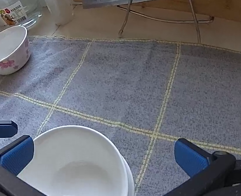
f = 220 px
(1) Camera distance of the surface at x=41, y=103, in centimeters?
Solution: About 31.8 centimeters.
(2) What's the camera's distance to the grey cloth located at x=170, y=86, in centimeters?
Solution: I'd say 29.2 centimeters.
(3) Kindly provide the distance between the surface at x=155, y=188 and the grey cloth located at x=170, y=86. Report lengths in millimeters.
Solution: Around 137 millimeters, point to point.
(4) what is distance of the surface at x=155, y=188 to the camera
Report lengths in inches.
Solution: Somewhere near 8.6 inches.
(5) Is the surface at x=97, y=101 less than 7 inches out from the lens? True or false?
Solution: False.
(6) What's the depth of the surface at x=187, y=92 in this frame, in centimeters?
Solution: Depth: 28.0 centimeters.
